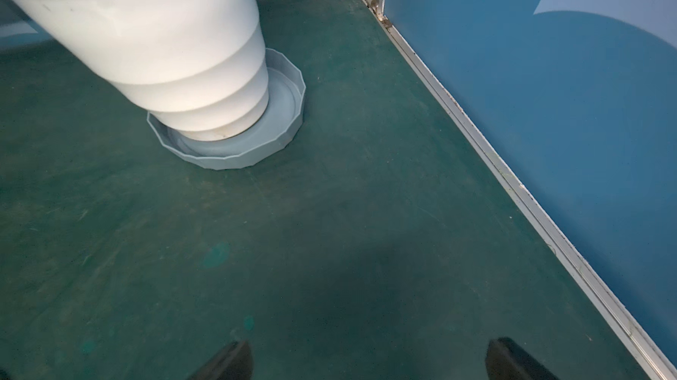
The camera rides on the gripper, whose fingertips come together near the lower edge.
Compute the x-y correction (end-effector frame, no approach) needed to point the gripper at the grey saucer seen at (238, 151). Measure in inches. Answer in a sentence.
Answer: For a straight-on approach to the grey saucer seen at (238, 151), shift the end effector 4.4 in to the left and 1.5 in up.
